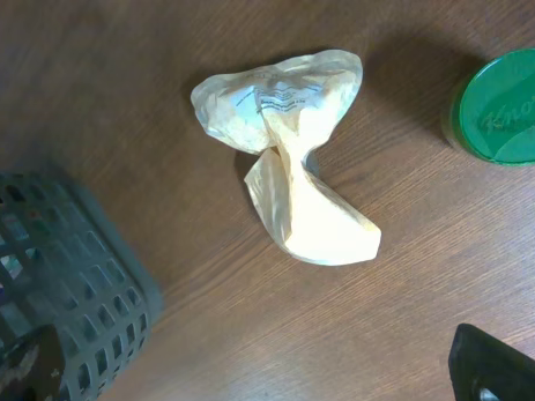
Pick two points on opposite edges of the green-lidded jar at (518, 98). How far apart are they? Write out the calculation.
Real span ~ 6.4 cm
Endpoints: (518, 51), (518, 164)
Apparent span = 164 - 51 = 113 px
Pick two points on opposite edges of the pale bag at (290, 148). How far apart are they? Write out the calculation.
Real span ~ 16.7 cm
Endpoints: (272, 64), (315, 262)
Apparent span = sqrt((315 - 272)**2 + (262 - 64)**2) = 203 px
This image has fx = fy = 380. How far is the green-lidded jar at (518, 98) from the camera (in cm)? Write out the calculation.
Depth = focal length * real span / apparent span = 380 * 6.4 / 113 = 21.5 cm
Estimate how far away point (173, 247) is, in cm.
41.0
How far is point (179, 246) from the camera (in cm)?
40.7
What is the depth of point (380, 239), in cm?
33.8
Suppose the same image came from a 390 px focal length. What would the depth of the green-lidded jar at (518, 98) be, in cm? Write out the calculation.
Depth = focal length * real span / apparent span = 390 * 6.4 / 113 = 22.1 cm
